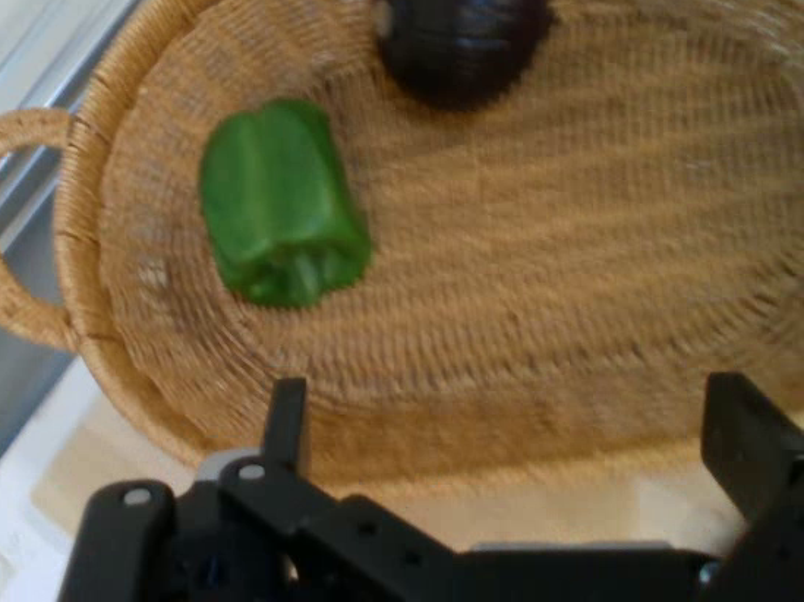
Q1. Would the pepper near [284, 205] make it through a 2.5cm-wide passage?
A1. No

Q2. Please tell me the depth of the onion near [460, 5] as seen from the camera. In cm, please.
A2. 35.0cm

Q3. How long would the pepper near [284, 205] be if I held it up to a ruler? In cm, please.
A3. 8.9cm

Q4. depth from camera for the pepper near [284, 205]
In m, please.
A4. 0.354m

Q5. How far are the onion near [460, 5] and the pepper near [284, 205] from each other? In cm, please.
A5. 10.5cm

